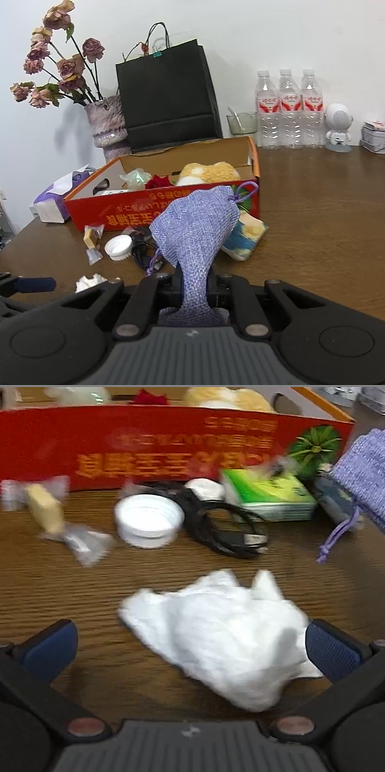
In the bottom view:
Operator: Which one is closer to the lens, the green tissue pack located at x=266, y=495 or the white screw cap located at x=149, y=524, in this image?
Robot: The white screw cap
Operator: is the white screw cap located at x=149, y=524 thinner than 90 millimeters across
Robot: Yes
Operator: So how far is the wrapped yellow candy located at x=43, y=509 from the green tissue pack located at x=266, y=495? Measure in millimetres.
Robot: 159 millimeters
